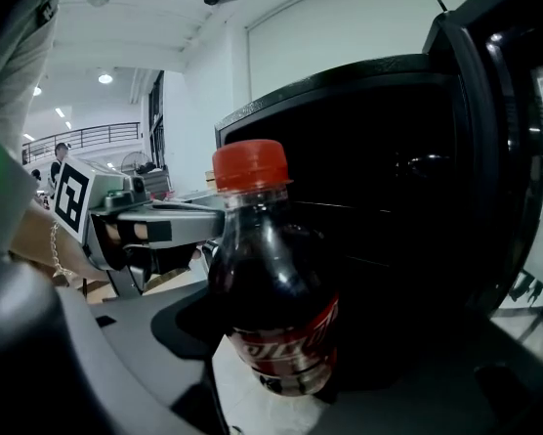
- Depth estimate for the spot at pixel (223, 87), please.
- 113.9 centimeters
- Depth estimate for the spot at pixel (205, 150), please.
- 163.3 centimeters
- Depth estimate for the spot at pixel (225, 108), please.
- 121.2 centimeters
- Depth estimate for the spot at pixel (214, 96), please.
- 125.4 centimeters
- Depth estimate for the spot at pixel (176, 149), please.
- 223.7 centimeters
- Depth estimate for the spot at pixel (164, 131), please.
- 248.2 centimeters
